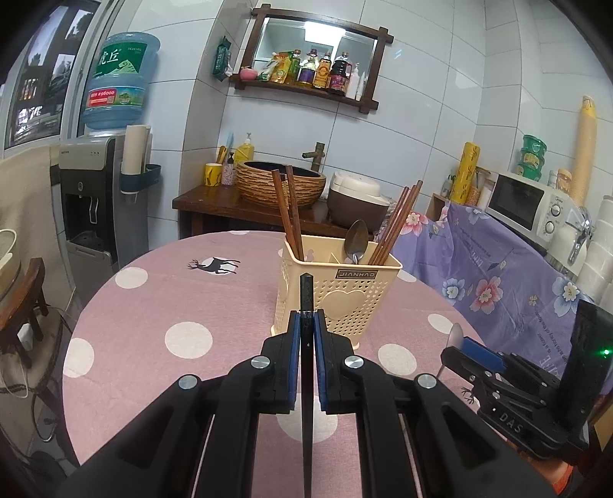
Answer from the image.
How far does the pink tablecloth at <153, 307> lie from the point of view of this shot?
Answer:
31.4 centimetres
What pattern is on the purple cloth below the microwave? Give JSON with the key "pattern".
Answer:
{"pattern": "flowers"}
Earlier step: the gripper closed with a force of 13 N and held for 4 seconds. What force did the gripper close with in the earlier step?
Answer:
The gripper closed with a force of 13 N.
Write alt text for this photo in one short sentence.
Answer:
A robot gripper reaches over a round pink table holding a cream utensil basket in a tiled kitchen.
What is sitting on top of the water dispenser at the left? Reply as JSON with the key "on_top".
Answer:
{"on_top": "large blue water bottle"}
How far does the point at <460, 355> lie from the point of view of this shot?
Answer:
15.0 centimetres
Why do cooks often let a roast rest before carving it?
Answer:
So it keeps more of its juices.
